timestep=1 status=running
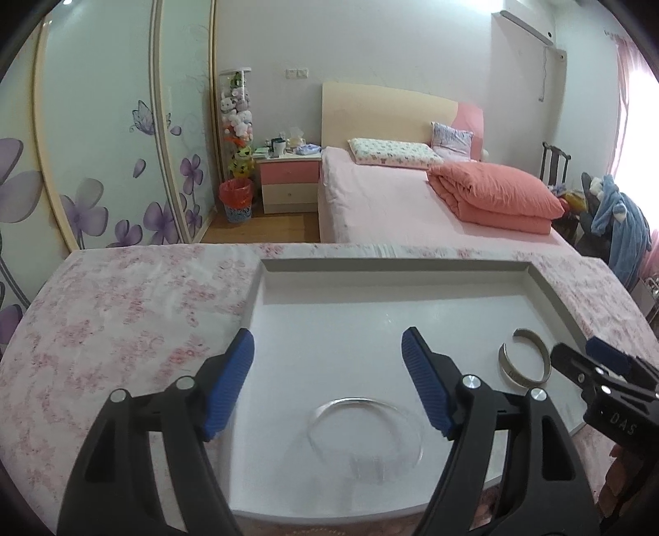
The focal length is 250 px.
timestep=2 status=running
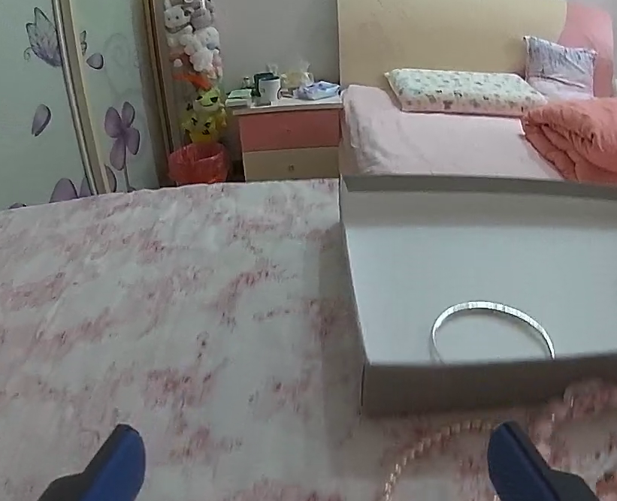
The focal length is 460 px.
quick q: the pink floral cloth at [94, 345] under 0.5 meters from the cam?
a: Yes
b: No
a
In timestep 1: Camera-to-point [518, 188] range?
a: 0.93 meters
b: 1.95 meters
a
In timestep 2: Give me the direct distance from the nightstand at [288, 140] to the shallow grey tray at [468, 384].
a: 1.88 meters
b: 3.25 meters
a
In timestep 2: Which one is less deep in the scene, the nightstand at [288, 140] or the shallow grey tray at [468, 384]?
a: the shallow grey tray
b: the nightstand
a
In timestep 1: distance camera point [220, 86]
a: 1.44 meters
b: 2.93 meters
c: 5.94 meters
a
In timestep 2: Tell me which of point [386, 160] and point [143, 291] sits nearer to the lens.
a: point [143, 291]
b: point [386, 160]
a
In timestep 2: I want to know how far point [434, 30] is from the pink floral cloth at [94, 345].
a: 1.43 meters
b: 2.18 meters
b
